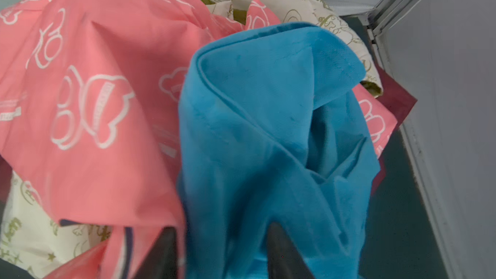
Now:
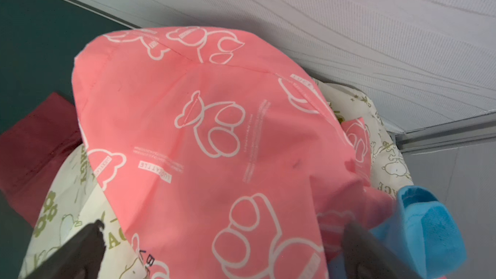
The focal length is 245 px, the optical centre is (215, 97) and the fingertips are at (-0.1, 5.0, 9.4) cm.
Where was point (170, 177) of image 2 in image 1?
[20, 109]
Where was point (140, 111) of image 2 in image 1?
[2, 71]
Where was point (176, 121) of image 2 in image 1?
[26, 64]
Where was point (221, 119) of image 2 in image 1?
[51, 31]
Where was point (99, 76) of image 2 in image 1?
out of view
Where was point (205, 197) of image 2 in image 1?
[44, 105]
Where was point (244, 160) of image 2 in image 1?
[64, 50]
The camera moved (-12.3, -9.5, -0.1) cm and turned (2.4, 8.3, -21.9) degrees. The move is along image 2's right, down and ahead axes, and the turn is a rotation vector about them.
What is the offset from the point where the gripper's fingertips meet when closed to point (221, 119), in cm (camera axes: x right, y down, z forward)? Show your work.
Same point in image 1: (51, 31)
Lens distortion: small
Corrected for the turn = (51, 31) rotated by (-2.4, -8.3, 21.9) degrees = (38, -33)
Parallax in x = 38 - 221 = -183 px
Pixels from centre = 38 - 215 = -177 px
Depth = (focal length * move right - pixels from centre * move ahead) / parallax = (245 * (-12.3) - (-177) * (-0.1)) / (-183) = (-3013.5 - 17.7) / (-183) = -3031.2 / (-183) = 16.6 cm
Right of the camera = (x - centre x) * depth / focal length = (221 - 215) * 16.6 / 245 = 0.4 cm
Down from the camera = (y - centre y) * depth / focal length = (119 - 97) * 16.6 / 245 = 1.5 cm
Offset = (right, down, depth) - fingertips = (0.4, 1.5, 16.6) - (-0.1, 5.0, 9.4) = (0.5, -3.5, 7.2) cm
Would the fingertips close on that exact spot? no
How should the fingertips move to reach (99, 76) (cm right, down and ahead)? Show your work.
Same point in image 1: out of view, so can't triangulate
Depth ≈ 19.7 cm
Right of the camera = (x - centre x) * depth / focal length = (99 - 215) * 19.7 / 245 = -9.3 cm
Down from the camera = (y - centre y) * depth / focal length = (76 - 97) * 19.7 / 245 = -1.7 cm
Offset = (right, down, depth) - fingertips = (-9.3, -1.7, 19.7) - (-0.1, 5.0, 9.4) = (-9.2, -6.7, 10.3) cm
Would the fingertips close on that exact spot? no
